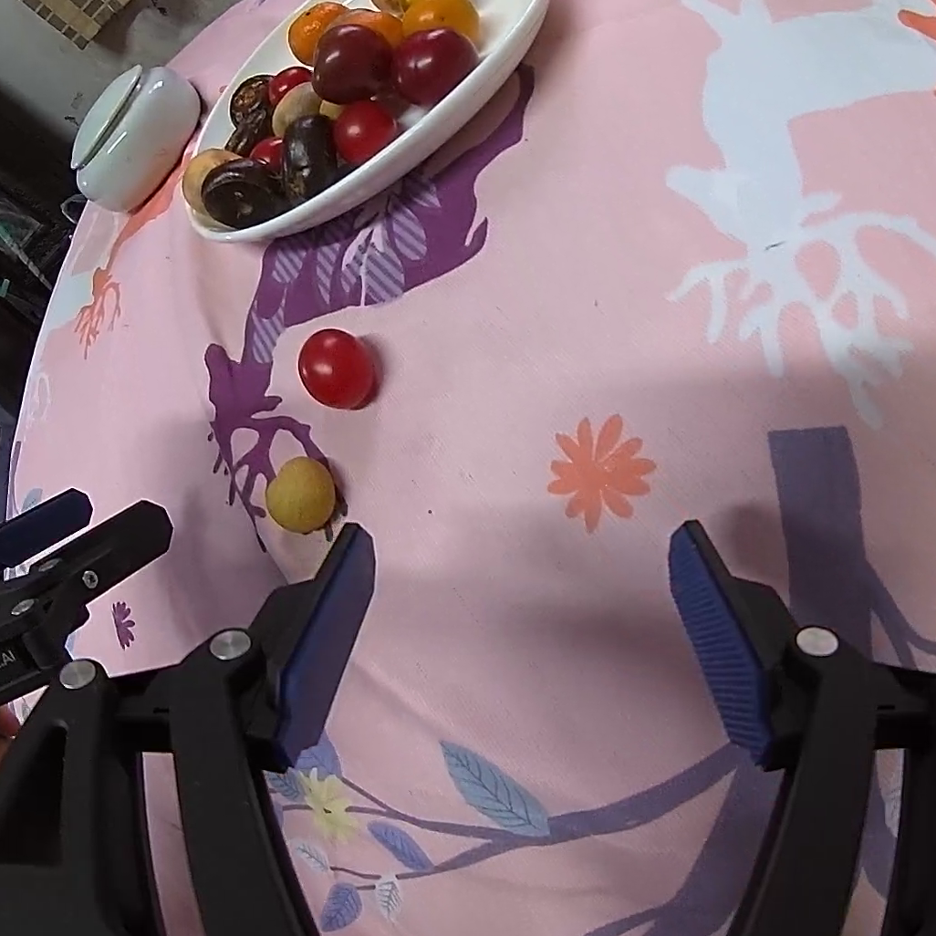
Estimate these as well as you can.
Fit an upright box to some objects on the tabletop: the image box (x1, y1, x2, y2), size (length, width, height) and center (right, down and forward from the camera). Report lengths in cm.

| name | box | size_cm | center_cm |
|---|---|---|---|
| yellow round fruit | [265, 456, 337, 534] | [2.6, 2.3, 2.1] | [-5.8, 1.3, 20.5] |

